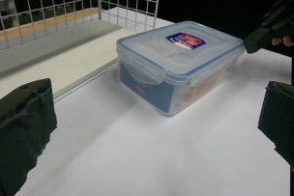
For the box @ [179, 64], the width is 20 cm.
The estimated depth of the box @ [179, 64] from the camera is 26 cm.
